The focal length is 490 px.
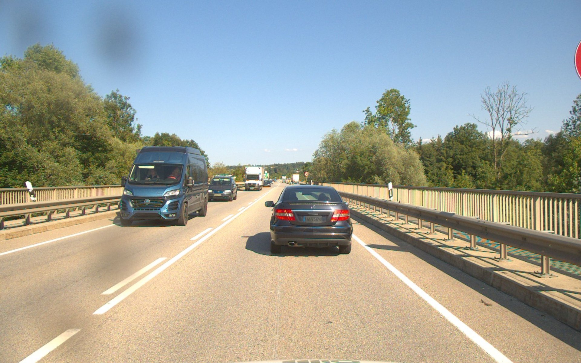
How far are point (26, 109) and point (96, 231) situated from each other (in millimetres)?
32676

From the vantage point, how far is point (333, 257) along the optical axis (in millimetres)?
9662

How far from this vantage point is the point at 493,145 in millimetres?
78786

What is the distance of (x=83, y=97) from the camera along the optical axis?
1731 inches

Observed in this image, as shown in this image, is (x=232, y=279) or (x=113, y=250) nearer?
(x=232, y=279)

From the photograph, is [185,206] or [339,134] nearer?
[185,206]

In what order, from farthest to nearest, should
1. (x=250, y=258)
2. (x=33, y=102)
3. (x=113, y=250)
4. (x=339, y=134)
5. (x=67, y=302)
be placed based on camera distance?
(x=339, y=134)
(x=33, y=102)
(x=113, y=250)
(x=250, y=258)
(x=67, y=302)

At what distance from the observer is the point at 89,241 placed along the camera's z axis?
1189 centimetres

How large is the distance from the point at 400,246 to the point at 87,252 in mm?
6913

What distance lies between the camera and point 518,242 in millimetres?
7034

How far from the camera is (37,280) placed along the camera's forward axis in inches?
289

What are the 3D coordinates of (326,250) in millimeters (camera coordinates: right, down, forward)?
(609, 1353, 9657)

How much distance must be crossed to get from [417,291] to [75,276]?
5273 millimetres

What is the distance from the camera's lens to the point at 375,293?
21.9ft

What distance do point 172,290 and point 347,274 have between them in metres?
2.80

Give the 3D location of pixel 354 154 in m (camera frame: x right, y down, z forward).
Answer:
(7.18, -2.73, 58.88)

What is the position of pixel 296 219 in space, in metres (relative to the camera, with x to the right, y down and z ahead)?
(0.02, 0.72, 9.04)

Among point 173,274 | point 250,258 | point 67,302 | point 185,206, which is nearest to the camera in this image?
point 67,302

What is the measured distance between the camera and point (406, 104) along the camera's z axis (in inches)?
3099

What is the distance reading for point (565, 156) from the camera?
101 feet

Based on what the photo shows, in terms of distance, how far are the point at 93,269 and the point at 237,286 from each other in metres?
2.91

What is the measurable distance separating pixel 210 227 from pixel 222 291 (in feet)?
28.7

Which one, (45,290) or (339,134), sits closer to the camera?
(45,290)
